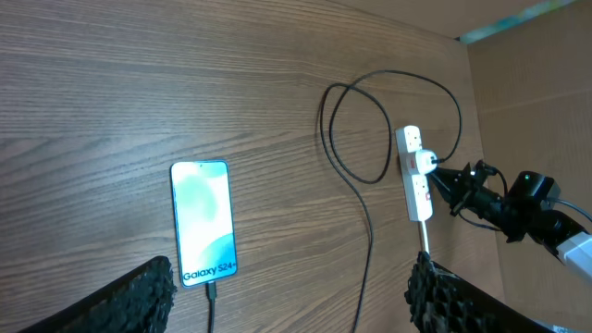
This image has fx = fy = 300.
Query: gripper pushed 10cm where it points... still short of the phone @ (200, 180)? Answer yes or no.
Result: yes
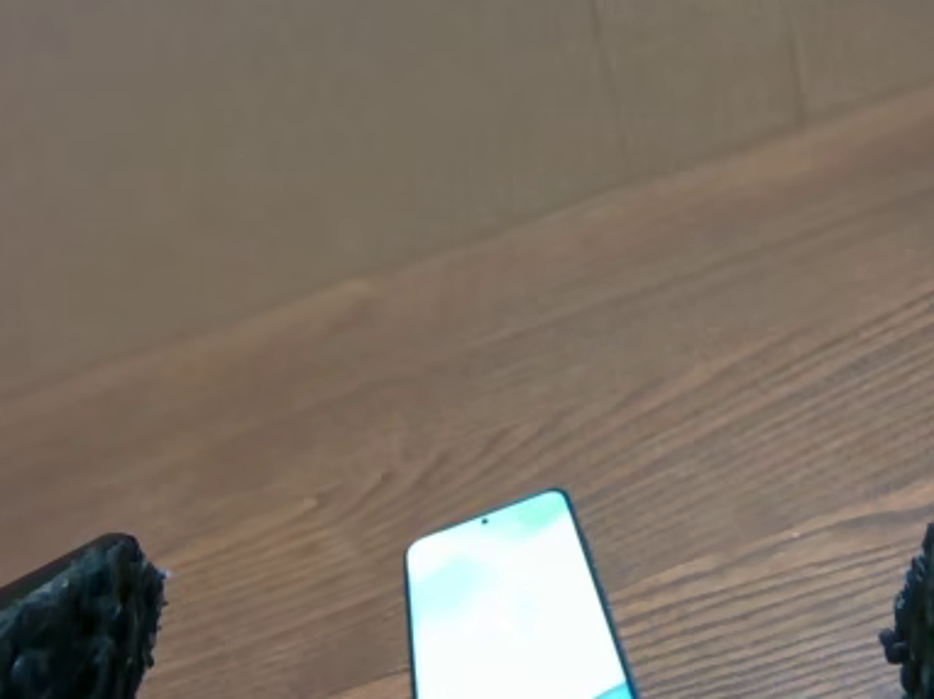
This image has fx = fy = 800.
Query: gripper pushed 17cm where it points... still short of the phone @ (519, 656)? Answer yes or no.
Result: no
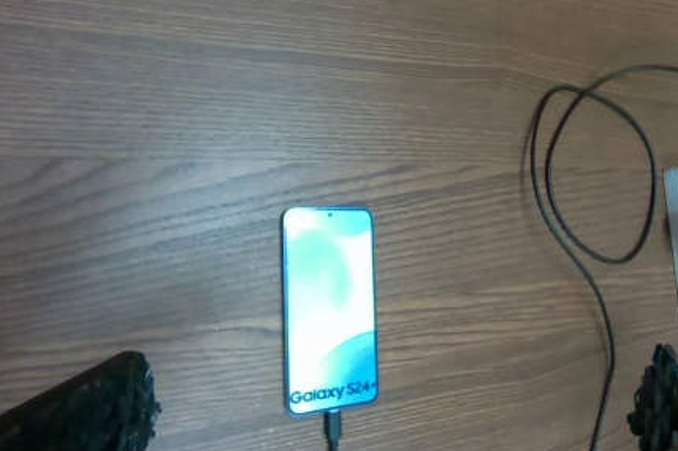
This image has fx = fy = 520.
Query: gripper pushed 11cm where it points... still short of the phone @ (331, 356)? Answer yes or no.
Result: yes
